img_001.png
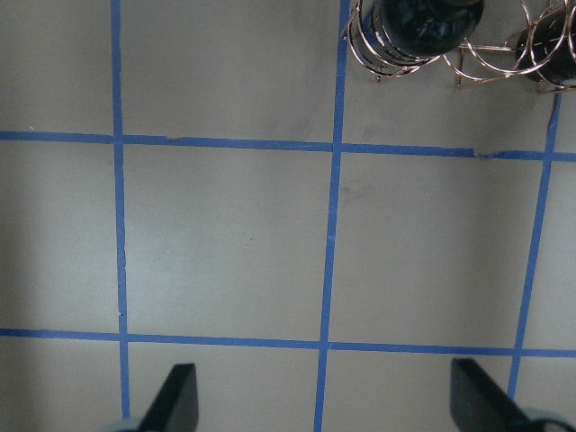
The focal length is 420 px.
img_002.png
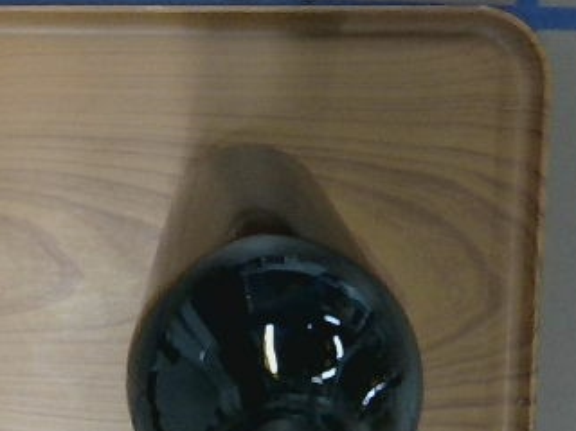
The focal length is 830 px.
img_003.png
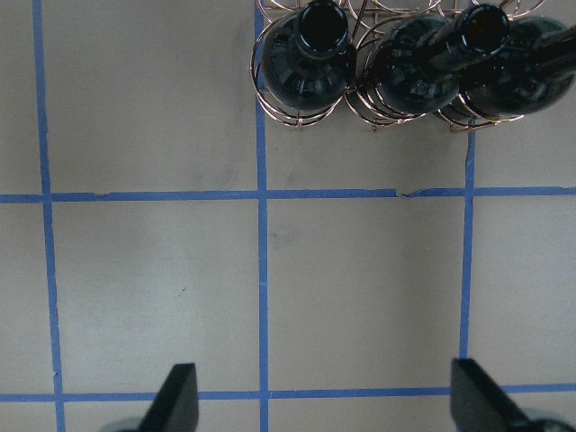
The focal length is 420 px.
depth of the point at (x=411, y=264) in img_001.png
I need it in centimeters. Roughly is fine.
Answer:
~49 cm.
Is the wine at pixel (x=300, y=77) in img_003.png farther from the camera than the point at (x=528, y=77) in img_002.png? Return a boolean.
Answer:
False
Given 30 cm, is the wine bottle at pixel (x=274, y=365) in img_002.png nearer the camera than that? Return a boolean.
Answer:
True
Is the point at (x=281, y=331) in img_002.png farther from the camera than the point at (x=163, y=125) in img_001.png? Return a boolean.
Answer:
False
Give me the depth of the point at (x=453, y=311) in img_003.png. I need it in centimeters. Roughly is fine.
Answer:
~49 cm.
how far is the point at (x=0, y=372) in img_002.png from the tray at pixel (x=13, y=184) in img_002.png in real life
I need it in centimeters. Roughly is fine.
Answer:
~9 cm.
